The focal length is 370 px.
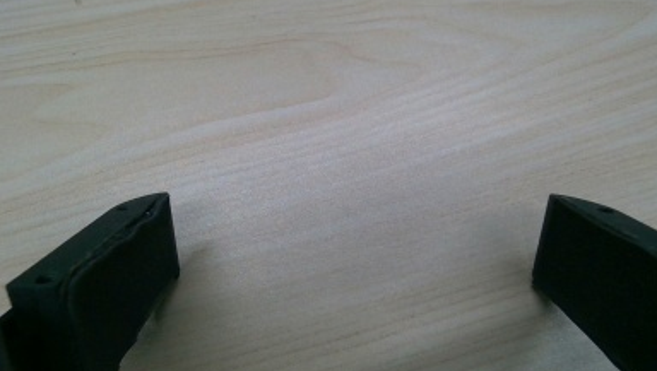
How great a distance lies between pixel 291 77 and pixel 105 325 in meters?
0.094

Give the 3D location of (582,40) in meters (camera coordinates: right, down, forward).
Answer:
(0.093, -0.053, 0.137)

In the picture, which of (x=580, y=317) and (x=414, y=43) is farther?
(x=414, y=43)

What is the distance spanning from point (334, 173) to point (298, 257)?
2.7cm

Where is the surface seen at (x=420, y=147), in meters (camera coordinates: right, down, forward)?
(0.028, -0.012, 0.116)

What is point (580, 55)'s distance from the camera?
0.439ft

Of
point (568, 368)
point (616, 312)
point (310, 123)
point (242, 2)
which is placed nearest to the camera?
point (616, 312)

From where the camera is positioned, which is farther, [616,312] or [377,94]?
[377,94]

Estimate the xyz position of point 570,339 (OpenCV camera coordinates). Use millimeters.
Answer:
(59, 38, 91)

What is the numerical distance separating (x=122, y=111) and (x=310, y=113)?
0.204 ft

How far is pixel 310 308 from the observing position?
0.307 ft

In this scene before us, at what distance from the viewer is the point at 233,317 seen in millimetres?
93

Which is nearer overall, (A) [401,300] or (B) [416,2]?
(A) [401,300]

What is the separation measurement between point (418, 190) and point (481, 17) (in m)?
0.080

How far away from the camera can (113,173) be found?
11.1cm

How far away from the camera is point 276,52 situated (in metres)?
0.133

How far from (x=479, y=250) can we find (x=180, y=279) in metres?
0.081

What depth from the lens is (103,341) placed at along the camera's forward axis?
6.1cm

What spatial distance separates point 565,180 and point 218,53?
121 millimetres

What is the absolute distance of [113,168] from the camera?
11.1 centimetres

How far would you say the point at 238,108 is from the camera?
0.400 ft

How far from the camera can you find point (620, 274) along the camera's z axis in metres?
0.066

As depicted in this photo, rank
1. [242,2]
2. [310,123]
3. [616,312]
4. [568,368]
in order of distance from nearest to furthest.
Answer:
[616,312], [568,368], [310,123], [242,2]
